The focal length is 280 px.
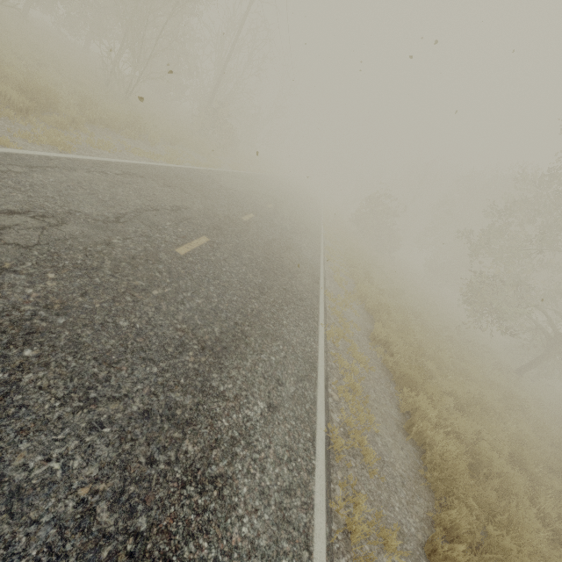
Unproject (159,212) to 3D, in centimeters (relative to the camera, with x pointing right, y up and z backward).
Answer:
(-287, 161, -664)

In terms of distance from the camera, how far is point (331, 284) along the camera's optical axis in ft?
36.3

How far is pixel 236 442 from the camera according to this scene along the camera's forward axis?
124 inches

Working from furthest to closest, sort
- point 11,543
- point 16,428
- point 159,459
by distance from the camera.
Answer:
1. point 159,459
2. point 16,428
3. point 11,543

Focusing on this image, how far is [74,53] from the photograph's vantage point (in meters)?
18.9

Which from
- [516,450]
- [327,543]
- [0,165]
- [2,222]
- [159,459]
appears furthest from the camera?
[516,450]

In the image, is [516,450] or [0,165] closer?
[0,165]

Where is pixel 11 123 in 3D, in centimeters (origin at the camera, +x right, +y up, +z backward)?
(-631, 370, -659)

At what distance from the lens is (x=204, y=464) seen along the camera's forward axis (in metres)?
2.76

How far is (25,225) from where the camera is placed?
3869mm

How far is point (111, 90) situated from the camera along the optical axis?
1538 centimetres

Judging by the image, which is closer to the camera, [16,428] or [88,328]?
[16,428]

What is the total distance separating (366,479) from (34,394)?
4.26 meters

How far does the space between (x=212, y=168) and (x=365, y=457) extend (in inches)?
591

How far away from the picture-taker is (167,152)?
1297 cm

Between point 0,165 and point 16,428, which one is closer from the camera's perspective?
point 16,428

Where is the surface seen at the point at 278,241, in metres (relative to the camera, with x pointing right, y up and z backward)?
(-0.08, 1.49, -10.70)

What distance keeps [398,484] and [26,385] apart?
5.07m

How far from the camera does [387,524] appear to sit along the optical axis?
372 centimetres

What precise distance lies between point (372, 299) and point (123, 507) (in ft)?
37.6

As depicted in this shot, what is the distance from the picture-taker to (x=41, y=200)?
4.54 meters

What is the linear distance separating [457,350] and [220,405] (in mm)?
14412
